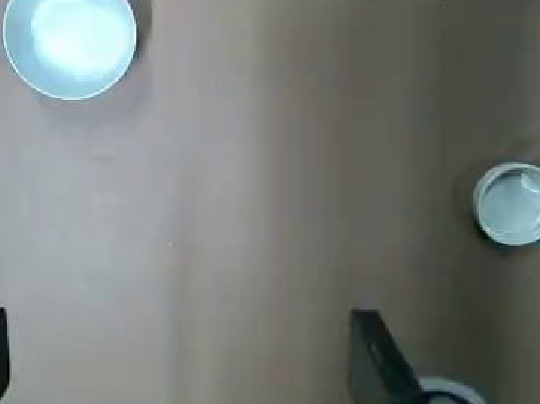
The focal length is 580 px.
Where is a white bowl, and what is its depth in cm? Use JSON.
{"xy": [69, 18], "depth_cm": 55.4}
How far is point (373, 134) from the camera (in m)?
0.581
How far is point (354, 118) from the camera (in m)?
0.579
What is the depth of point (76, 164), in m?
0.581
